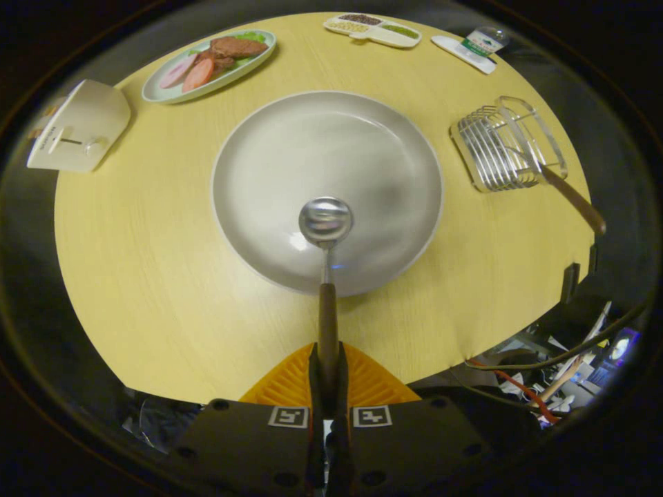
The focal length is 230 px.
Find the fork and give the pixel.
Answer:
[569, 193]

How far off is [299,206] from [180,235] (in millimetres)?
132

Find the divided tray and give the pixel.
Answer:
(372, 29)

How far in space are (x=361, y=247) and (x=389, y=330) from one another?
108 millimetres

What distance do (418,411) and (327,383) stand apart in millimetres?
52

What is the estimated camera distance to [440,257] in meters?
0.22

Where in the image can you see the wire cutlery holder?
(503, 145)

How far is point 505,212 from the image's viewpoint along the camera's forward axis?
21.9cm

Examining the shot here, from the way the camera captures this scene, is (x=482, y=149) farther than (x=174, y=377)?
No

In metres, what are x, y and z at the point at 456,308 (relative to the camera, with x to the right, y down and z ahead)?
(0.144, 0.078, 0.222)

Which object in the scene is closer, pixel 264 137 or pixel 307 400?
pixel 307 400

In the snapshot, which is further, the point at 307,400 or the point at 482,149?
the point at 482,149

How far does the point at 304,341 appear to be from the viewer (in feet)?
0.71

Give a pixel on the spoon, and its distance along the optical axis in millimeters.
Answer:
[327, 227], 196 millimeters

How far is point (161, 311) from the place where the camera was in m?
0.20

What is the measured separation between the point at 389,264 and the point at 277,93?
0.25m

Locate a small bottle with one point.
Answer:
(485, 41)

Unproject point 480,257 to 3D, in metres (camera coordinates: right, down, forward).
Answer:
(0.171, 0.009, 0.220)

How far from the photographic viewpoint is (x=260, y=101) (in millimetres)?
194

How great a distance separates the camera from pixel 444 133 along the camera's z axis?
0.689ft

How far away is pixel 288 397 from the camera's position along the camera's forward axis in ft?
0.25

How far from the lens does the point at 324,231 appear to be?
196 millimetres

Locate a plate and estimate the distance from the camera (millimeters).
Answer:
(272, 173), 195 millimeters
